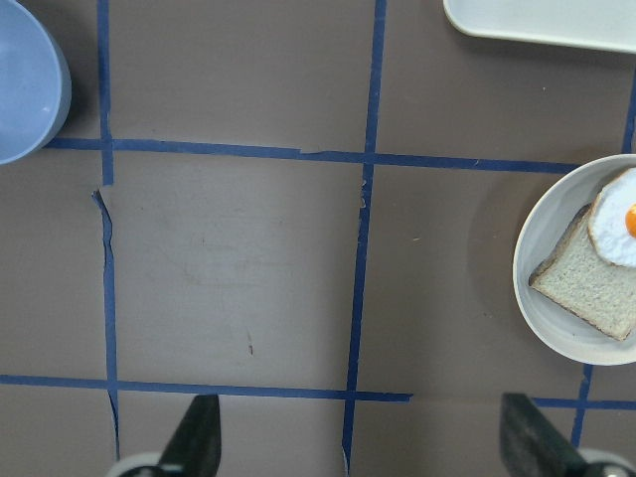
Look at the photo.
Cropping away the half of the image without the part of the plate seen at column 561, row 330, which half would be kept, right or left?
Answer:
Right
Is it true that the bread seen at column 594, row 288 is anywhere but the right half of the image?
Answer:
No
